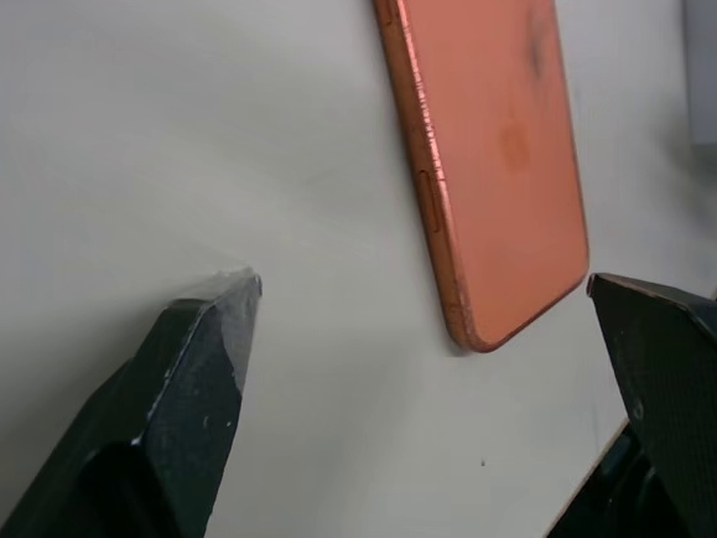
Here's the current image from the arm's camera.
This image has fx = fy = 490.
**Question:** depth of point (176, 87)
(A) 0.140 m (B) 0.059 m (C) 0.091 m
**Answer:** C

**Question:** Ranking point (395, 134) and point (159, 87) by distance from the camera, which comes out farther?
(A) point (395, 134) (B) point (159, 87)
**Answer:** A

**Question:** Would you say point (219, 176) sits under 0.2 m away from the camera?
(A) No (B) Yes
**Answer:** B

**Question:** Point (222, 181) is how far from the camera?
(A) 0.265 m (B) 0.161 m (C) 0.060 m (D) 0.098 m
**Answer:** D

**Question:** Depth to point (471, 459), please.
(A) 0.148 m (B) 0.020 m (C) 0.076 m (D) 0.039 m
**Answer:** A

